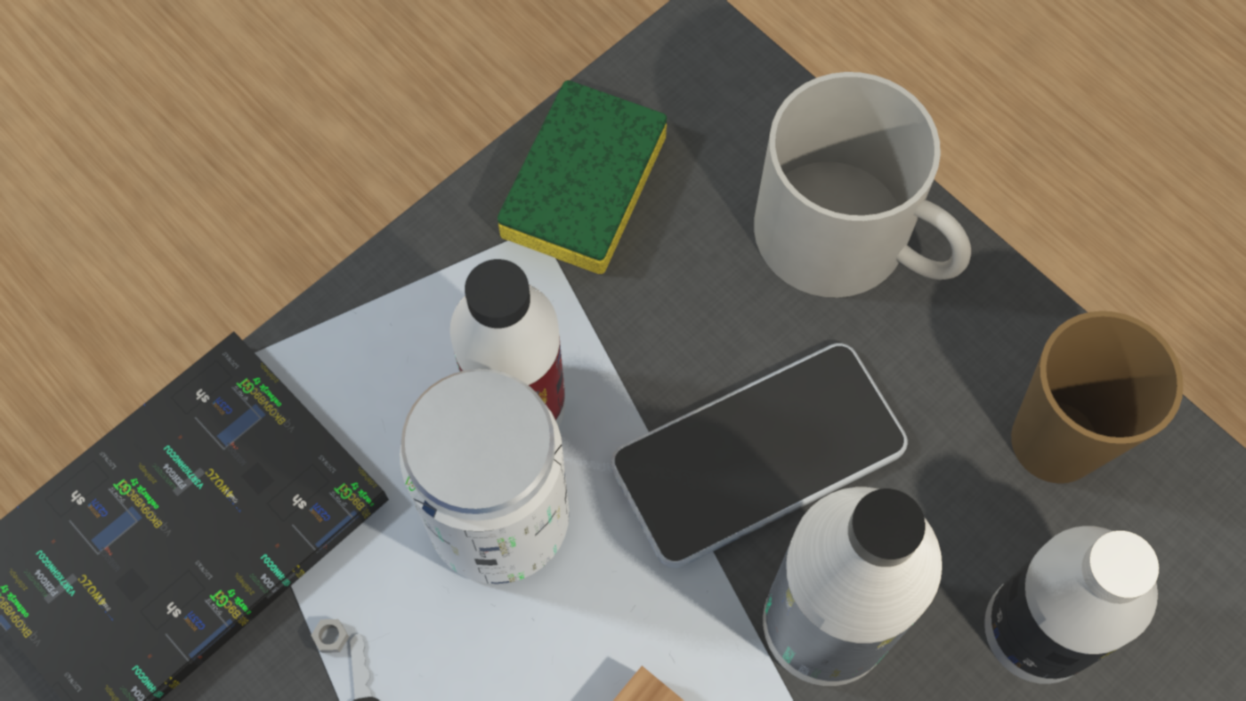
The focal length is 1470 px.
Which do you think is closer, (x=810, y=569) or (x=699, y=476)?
(x=810, y=569)

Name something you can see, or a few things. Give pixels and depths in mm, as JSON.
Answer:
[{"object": "mug", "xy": [851, 171], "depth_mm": 878}, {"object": "phone", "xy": [757, 455], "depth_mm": 805}]

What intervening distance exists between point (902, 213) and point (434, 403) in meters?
0.267

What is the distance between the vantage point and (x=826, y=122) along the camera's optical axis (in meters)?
0.837

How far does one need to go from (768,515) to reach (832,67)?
3.180 ft

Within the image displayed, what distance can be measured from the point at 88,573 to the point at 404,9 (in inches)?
41.17

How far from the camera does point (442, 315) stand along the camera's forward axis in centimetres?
84.5

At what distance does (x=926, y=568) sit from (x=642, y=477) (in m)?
0.206

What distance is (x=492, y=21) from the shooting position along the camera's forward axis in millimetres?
1678

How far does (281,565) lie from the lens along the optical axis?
2.535 ft

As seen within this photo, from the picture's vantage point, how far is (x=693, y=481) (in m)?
0.799

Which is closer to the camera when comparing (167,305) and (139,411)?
(139,411)

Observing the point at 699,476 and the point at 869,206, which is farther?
the point at 869,206

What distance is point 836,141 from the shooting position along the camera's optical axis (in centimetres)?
85.8

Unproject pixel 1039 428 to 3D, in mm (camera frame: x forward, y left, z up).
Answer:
(752, -214, -40)

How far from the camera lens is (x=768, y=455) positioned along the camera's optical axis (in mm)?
805

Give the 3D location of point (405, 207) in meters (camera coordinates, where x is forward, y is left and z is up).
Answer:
(1.587, 0.235, 0.155)

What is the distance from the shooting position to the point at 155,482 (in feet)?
2.591
